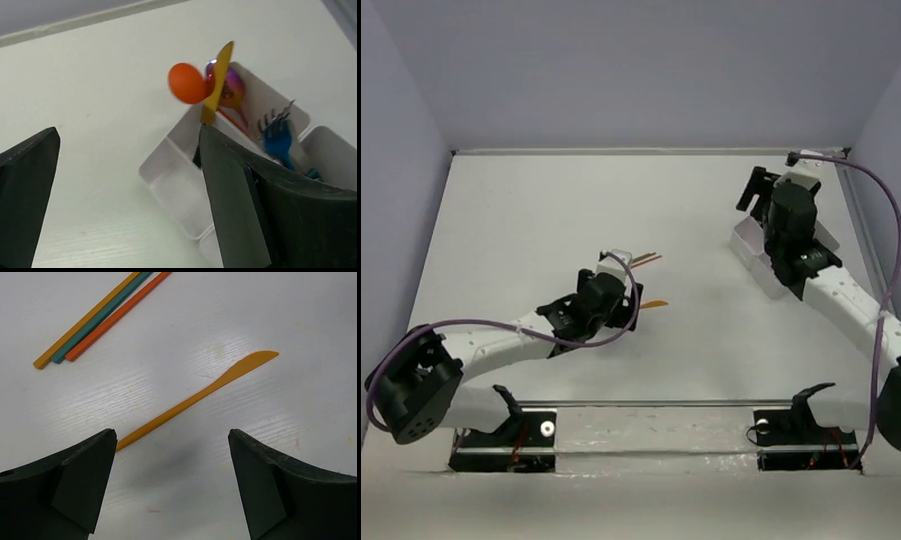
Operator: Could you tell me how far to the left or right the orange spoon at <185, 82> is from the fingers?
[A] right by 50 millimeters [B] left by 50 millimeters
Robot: [A]
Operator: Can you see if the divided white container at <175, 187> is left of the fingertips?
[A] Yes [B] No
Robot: [B]
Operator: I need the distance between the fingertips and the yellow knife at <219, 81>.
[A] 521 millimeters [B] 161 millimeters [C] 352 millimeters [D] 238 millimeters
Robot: [B]
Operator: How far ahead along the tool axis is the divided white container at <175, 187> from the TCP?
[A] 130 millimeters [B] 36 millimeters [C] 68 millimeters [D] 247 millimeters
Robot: [C]
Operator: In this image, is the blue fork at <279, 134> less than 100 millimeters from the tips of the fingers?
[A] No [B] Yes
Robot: [A]
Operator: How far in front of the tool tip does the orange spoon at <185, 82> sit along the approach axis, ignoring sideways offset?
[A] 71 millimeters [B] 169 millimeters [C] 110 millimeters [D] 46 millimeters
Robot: [C]
